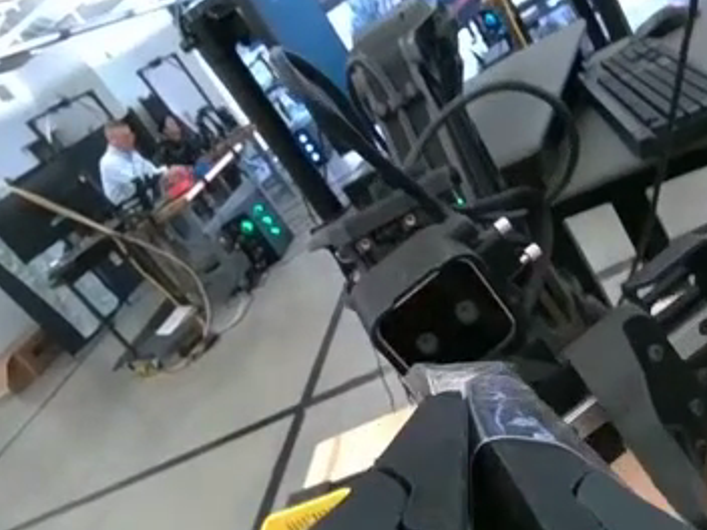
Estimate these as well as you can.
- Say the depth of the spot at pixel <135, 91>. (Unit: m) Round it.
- 5.61 metres
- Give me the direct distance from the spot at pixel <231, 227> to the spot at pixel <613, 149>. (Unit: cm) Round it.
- 415 centimetres
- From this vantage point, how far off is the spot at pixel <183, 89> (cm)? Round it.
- 549 centimetres
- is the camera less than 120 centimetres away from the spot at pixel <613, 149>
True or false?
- true
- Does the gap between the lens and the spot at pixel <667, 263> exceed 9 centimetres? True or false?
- true
